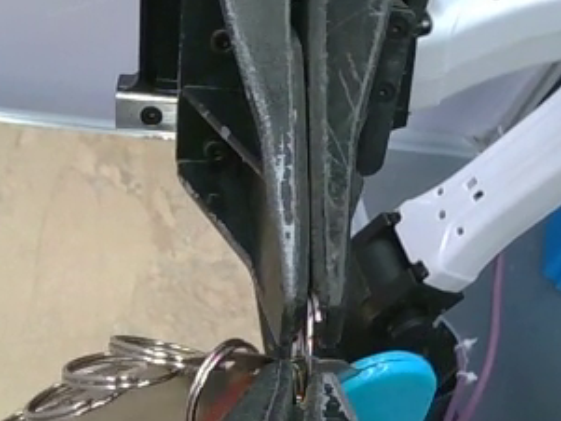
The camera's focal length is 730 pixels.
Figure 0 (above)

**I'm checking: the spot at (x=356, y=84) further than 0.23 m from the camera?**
no

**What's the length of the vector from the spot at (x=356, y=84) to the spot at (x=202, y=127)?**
That's roughly 0.055 m.

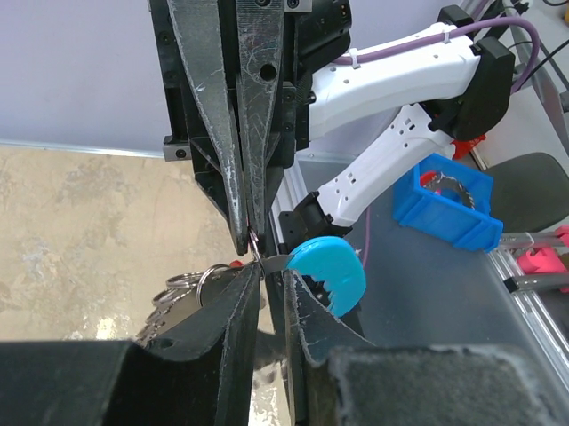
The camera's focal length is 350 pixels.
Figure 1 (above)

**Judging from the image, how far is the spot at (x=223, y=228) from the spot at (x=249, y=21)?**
approx 0.506 m

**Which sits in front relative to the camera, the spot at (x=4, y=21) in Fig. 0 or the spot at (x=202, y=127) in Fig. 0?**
The spot at (x=202, y=127) in Fig. 0 is nearer the lens.

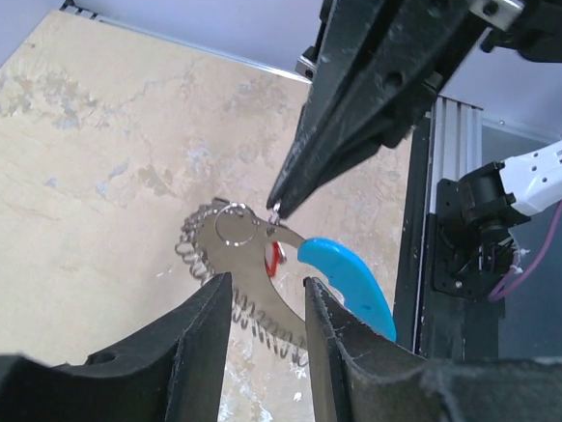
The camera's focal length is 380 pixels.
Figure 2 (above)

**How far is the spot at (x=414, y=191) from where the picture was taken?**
I'd estimate 0.630 m.

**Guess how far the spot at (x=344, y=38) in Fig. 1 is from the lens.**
Depth: 0.272 m.

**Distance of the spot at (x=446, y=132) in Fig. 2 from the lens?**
It's roughly 0.694 m from the lens.

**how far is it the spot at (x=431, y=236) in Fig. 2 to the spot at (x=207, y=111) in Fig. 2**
0.421 m or so.

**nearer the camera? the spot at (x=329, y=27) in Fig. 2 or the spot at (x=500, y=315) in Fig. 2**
That would be the spot at (x=329, y=27) in Fig. 2.

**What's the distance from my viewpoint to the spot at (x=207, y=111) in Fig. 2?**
Its depth is about 0.644 m.

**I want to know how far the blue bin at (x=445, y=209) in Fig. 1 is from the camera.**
The blue bin at (x=445, y=209) in Fig. 1 sits about 0.711 m away.

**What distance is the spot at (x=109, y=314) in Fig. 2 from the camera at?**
The camera is 0.474 m from the spot at (x=109, y=314) in Fig. 2.

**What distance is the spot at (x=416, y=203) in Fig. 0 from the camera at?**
Roughly 0.524 m from the viewpoint.

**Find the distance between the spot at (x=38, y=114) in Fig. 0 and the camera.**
Close to 0.716 m.

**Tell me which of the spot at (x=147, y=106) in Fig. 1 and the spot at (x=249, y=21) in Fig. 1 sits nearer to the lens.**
The nearer one is the spot at (x=249, y=21) in Fig. 1.

